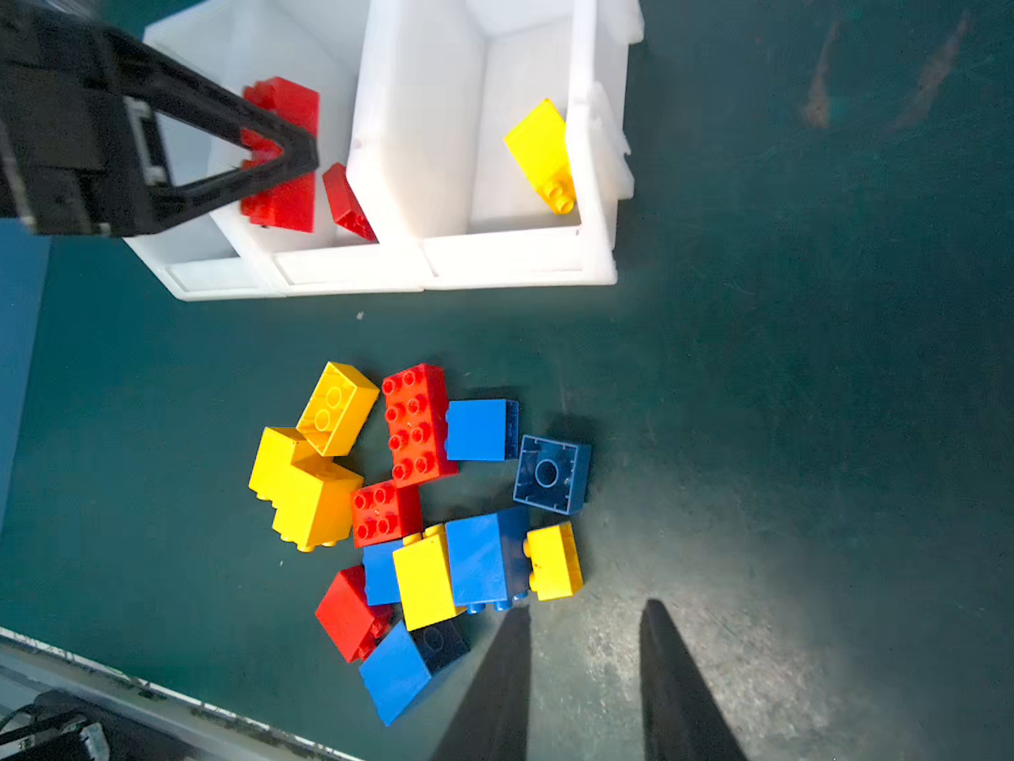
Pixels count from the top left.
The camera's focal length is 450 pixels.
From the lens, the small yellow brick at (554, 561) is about 229 millimetres away.
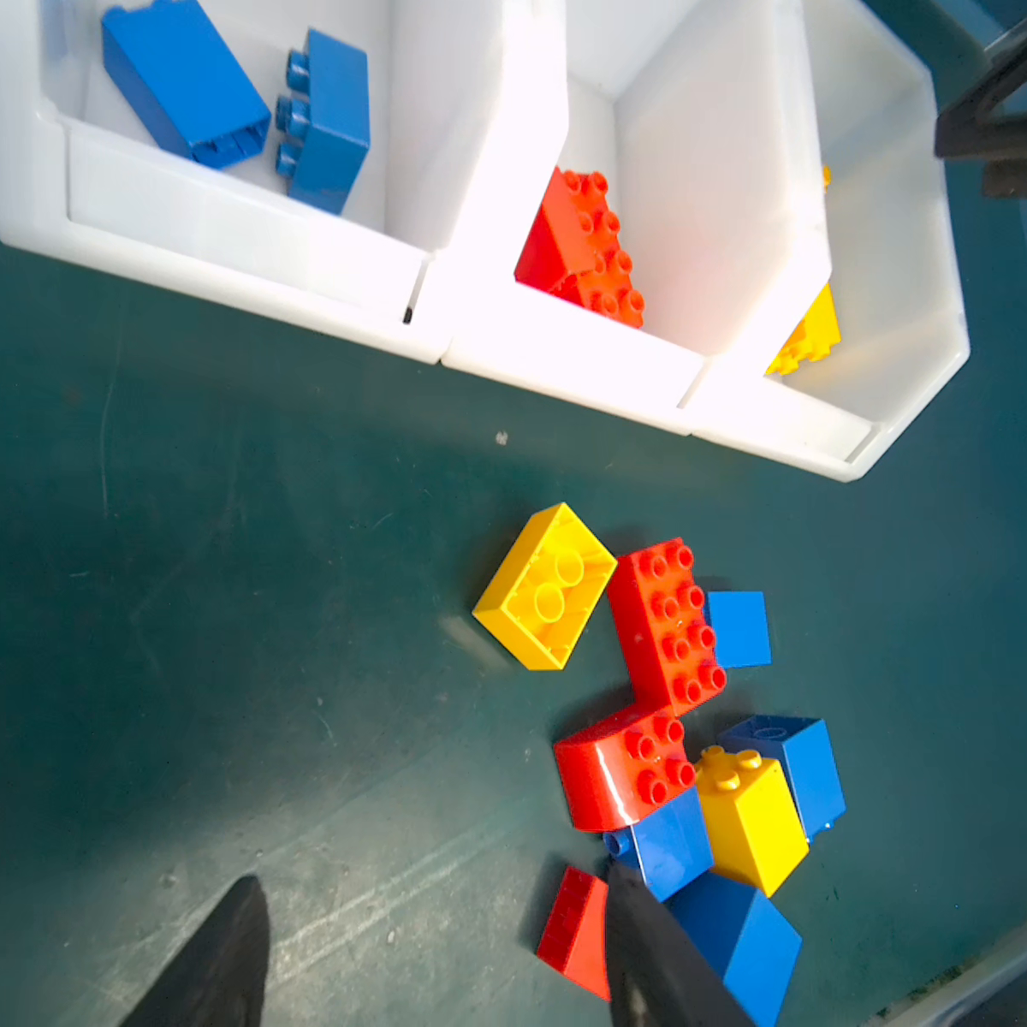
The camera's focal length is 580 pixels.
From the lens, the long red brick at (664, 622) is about 231 millimetres away.
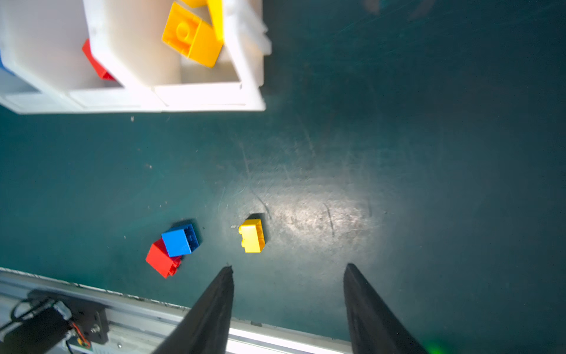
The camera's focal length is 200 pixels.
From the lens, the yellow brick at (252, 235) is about 226 millimetres away.
